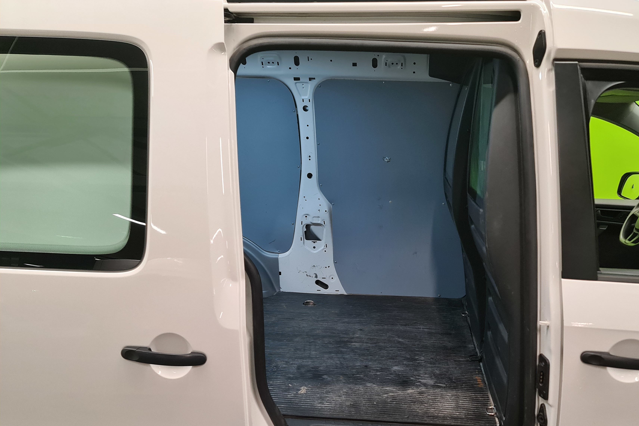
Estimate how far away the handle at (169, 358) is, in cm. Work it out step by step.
Opposite edges: (121, 352), (206, 360)
Real span ≈ 18.9 cm
Span in pixels = √((206 - 121)² + (360 - 352)²) = 85 px
Focal length ≈ 540 px
Distance from the camera = focal length · real span / span in pixels = 540 · 18.9 / 85 = 120.1 cm
